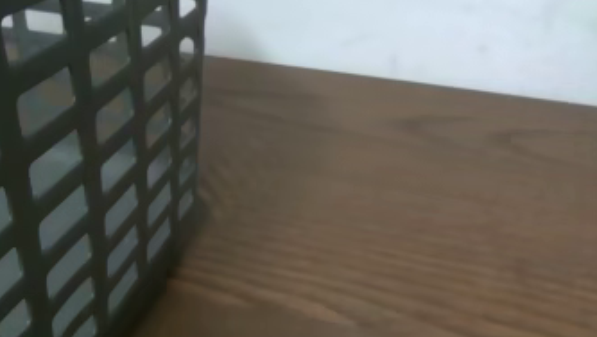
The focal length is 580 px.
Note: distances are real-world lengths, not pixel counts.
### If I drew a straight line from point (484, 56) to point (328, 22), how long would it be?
~16.4cm

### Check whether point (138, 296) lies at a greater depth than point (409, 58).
no

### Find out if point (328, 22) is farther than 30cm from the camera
yes

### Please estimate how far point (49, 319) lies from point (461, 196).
Roughly 30.0cm in a straight line.

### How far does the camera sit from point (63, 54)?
I'd estimate 18.2cm.

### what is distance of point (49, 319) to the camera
It's roughly 21.6cm from the lens.

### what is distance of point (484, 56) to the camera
About 58.3cm.

